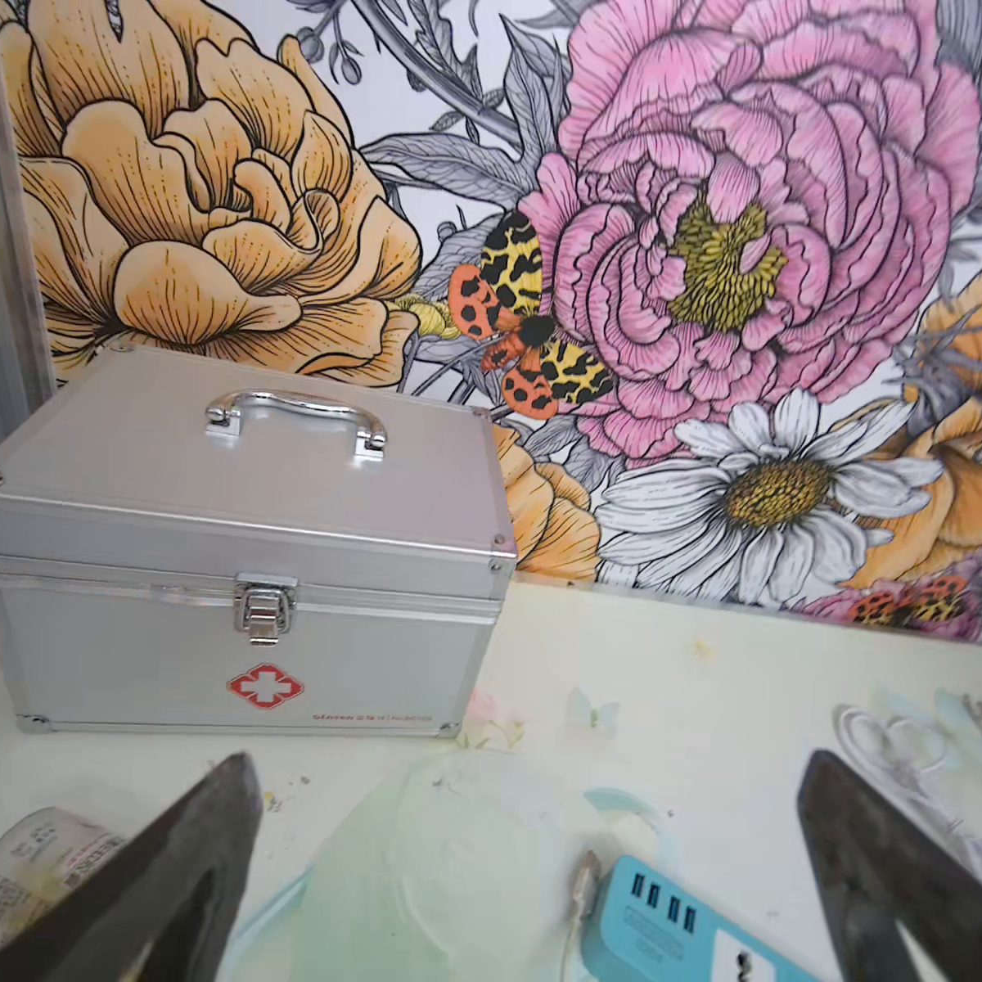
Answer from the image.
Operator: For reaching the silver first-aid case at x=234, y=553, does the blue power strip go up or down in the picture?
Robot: up
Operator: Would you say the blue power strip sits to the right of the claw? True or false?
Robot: true
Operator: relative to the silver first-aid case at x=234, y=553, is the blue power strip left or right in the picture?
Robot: right
